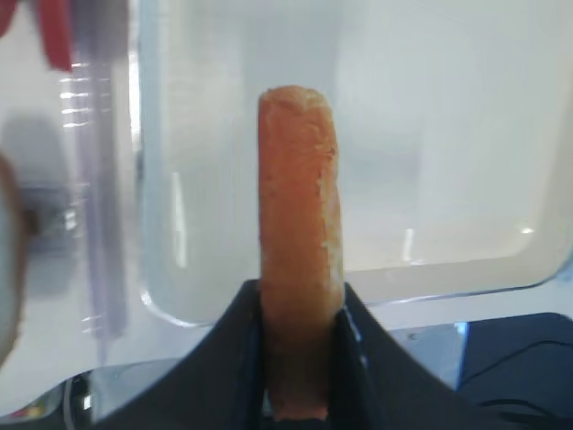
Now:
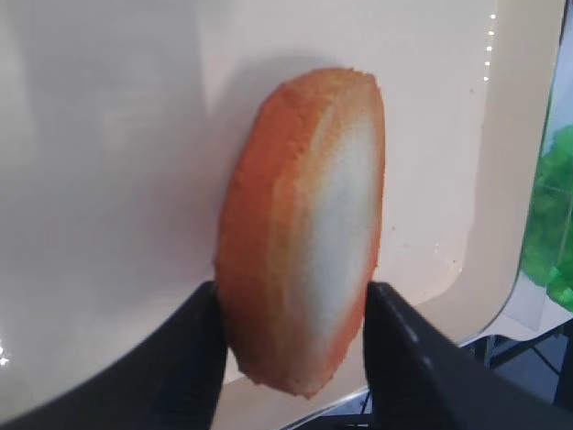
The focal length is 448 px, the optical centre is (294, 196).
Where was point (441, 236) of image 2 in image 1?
[515, 203]
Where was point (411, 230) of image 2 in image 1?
[488, 192]
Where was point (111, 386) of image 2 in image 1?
on the gripper
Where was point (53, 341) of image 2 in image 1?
[245, 205]
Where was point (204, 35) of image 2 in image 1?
[356, 34]
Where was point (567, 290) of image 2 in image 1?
out of view
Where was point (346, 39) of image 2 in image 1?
[446, 43]
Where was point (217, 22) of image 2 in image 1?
[364, 27]
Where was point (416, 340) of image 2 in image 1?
on the gripper
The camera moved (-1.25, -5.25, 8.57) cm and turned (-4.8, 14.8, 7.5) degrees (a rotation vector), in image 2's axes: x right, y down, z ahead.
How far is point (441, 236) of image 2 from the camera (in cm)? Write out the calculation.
In image 1: (515, 203)
Lens distortion: small
With the camera's turn undone = (515, 203) rotated by (4.8, -14.8, -7.5) degrees = (382, 147)
Shift in y = 147 - 236 = -89 px
Pixels from centre = 147 - 196 = -49 px
Depth = (focal length × move down - pixels from centre × move ahead) / shift = (448 × (-5.25) - (-49) × 8.57) / (-89) = (-2352 - (-419.93)) / (-89) = -1932.07 / (-89) = 21.7 cm
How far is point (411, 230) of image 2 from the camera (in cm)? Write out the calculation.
In image 1: (488, 192)
Lens distortion: small
With the camera's turn undone = (488, 192) rotated by (4.8, -14.8, -7.5) degrees = (359, 139)
Shift in y = 139 - 230 = -91 px
Pixels from centre = 139 - 196 = -57 px
Depth = (focal length × move down - pixels from centre × move ahead) / shift = (448 × (-5.25) - (-57) × 8.57) / (-91) = (-2352 - (-488.49)) / (-91) = -1863.51 / (-91) = 20.5 cm
